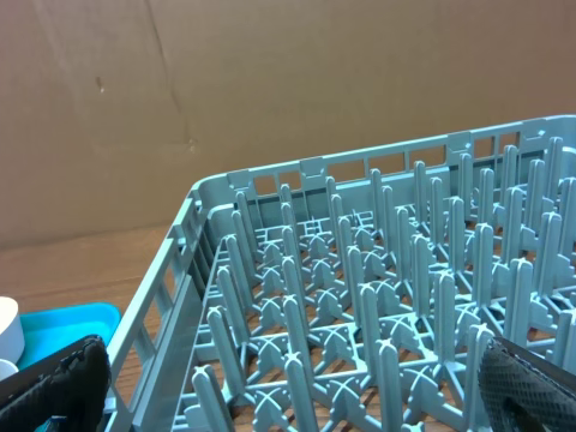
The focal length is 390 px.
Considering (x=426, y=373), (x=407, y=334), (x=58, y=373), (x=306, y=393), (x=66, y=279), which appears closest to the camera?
(x=58, y=373)

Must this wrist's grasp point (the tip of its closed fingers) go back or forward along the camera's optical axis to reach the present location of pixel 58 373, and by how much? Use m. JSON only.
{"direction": "back", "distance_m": 0.019}

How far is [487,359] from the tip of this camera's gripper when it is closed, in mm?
47

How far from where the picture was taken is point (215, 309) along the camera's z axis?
0.26m

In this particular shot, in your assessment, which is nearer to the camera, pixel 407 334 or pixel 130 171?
pixel 407 334

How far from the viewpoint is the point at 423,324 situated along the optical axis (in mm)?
328

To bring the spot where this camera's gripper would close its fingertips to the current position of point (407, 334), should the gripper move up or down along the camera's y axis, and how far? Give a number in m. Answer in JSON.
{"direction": "down", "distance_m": 0.061}

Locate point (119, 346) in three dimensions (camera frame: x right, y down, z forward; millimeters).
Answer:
(-100, 77, 231)

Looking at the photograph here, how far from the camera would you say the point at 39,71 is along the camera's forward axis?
0.55m

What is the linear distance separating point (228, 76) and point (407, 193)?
0.966 feet

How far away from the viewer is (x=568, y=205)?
0.37m

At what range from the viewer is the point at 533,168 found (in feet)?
1.33

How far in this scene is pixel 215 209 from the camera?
508 millimetres

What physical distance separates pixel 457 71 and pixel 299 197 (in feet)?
0.94

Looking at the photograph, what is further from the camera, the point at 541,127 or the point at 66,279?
the point at 66,279

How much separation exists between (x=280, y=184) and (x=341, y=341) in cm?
24.4

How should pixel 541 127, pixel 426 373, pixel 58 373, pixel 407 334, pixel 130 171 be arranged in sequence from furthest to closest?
1. pixel 130 171
2. pixel 541 127
3. pixel 407 334
4. pixel 426 373
5. pixel 58 373

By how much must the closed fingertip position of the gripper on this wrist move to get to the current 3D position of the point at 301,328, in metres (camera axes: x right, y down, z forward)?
(0.009, 0.043, 0.173)

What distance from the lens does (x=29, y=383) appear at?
69 mm

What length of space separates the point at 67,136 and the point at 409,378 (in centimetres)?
57.4

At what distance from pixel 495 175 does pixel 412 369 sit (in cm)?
30.4

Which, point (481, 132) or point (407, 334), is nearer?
point (407, 334)

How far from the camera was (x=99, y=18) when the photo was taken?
0.52 m

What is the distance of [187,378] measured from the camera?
315 millimetres

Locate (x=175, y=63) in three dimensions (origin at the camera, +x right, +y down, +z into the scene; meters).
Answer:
(-0.155, -0.212, 0.539)

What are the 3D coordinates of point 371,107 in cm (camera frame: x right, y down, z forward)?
(12.2, -15.8, 56.3)

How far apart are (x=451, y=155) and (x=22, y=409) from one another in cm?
49.8
